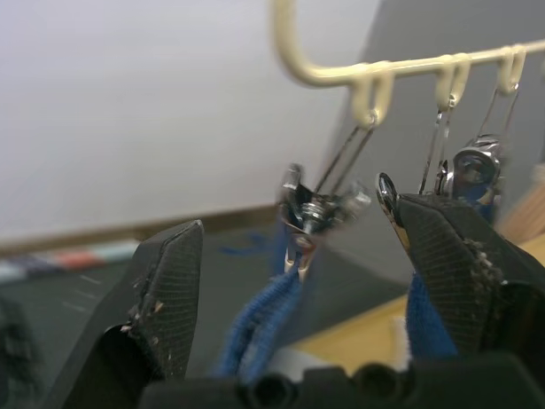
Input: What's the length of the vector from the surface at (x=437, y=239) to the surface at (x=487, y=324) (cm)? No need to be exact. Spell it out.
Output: Two centimetres.
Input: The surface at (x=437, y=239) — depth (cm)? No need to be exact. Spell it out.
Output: Eight centimetres.
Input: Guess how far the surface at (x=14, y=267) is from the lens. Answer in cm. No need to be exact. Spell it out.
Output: Ninety-three centimetres.
